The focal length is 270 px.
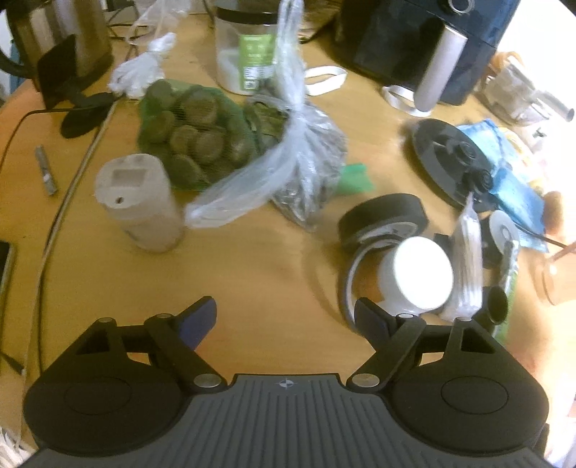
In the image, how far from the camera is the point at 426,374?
2.36 inches

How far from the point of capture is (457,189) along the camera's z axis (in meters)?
0.226

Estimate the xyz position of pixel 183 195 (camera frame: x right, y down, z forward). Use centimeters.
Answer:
(-8.9, -5.4, 19.6)

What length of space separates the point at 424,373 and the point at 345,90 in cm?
33.1

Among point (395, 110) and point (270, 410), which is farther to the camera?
point (395, 110)

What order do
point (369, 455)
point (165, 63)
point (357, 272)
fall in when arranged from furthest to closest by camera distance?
1. point (165, 63)
2. point (357, 272)
3. point (369, 455)

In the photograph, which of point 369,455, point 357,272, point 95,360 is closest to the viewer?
point 369,455

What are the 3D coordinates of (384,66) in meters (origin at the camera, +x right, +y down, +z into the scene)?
(0.135, -0.275, 0.268)

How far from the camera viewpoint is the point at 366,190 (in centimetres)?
21.7

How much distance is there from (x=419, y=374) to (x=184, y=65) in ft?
1.370

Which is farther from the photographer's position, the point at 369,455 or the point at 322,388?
the point at 322,388

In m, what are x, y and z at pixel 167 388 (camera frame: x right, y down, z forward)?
(-0.032, 0.034, 0.056)

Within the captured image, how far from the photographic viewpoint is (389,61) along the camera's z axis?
0.849 ft

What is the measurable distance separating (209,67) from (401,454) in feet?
1.322

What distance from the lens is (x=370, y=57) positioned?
0.870 feet

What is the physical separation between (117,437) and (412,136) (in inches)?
13.37

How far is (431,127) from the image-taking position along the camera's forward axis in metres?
0.254

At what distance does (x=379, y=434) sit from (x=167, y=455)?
44 mm

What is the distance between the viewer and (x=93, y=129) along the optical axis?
208 mm

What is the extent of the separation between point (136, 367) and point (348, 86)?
0.363 m

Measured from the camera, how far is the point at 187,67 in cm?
26.3

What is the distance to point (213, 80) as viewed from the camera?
0.836ft
